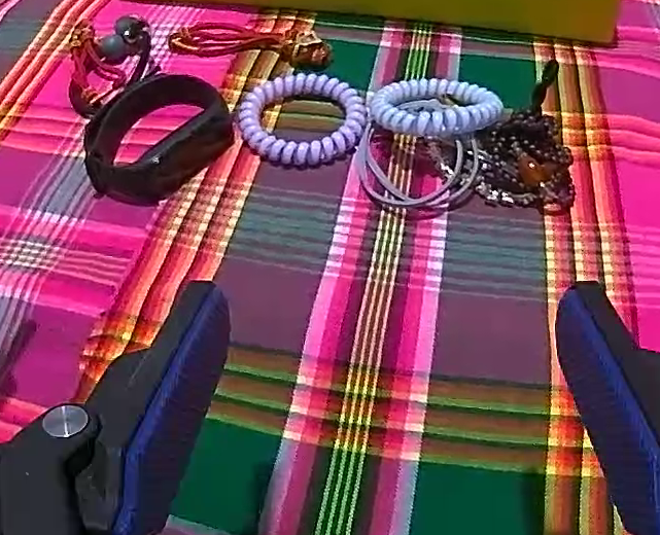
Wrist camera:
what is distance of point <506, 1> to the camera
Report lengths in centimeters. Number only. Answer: 27.8
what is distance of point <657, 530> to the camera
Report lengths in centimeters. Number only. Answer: 6.9
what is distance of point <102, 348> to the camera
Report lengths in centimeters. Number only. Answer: 20.2
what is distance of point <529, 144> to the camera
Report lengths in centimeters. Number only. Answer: 22.8
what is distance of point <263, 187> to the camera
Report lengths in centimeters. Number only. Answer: 24.2
